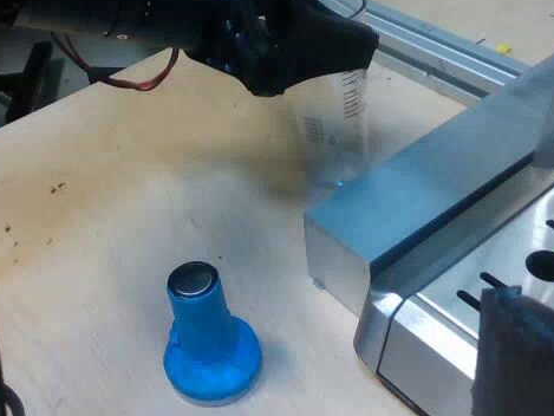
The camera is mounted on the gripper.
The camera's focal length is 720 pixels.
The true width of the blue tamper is 44 millimeters.
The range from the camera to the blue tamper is 358 millimeters.
